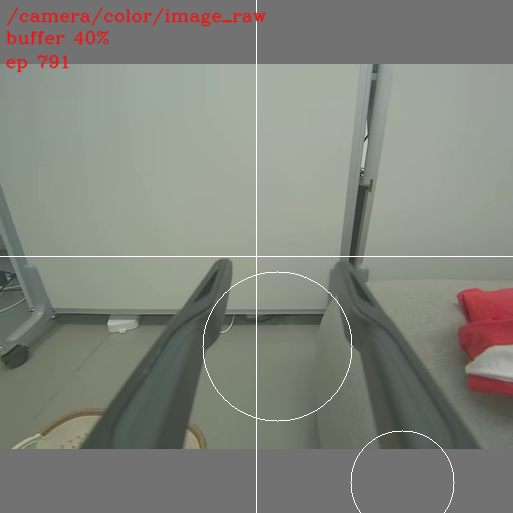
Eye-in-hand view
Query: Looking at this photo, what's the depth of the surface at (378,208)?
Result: About 71.0 cm
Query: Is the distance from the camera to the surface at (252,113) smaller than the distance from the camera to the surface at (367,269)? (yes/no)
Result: Yes
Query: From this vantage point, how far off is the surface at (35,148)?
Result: About 72.7 cm
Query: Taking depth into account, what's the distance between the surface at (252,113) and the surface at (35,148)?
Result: About 58.5 cm
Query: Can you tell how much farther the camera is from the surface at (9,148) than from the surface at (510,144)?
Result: About 13.6 cm
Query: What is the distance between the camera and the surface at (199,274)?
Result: About 84.2 cm
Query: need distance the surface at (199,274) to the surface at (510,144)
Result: About 94.6 cm
